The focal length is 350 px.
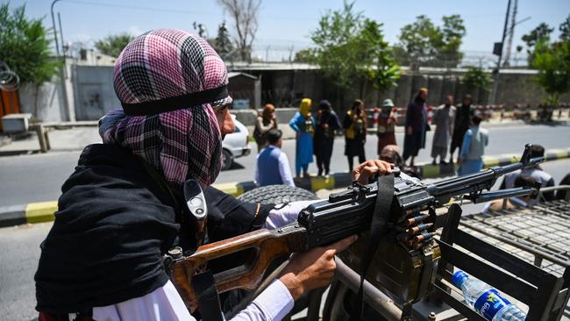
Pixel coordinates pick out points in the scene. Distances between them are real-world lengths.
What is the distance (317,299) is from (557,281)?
1.17 m

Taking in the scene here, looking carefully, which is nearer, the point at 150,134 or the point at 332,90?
the point at 150,134

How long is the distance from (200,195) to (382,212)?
0.73m

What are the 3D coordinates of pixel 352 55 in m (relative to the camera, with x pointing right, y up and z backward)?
(2.79, 4.35, -14.65)

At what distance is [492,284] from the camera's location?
1.43 meters

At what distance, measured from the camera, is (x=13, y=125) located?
1238 centimetres

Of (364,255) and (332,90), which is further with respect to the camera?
(332,90)

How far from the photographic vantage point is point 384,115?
7270 millimetres

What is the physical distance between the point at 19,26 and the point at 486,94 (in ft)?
77.9

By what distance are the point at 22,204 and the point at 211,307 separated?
19.7 feet

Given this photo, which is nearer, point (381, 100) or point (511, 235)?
point (511, 235)

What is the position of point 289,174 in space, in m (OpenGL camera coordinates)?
(0.06, -0.18, -4.73)

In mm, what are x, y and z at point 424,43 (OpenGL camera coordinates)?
(18018, 15081, -45438)

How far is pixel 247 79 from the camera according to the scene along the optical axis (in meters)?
14.9

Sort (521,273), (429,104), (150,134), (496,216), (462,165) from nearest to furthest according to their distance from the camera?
(150,134)
(521,273)
(496,216)
(462,165)
(429,104)

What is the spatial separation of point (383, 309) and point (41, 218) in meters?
5.49

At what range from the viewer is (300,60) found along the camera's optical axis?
19938mm

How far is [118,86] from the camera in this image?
120 cm

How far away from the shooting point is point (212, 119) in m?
1.27

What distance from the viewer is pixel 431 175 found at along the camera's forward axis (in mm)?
8016

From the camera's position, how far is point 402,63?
2400 centimetres

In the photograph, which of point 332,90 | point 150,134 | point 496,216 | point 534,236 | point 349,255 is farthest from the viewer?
point 332,90

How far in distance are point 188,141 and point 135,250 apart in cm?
41
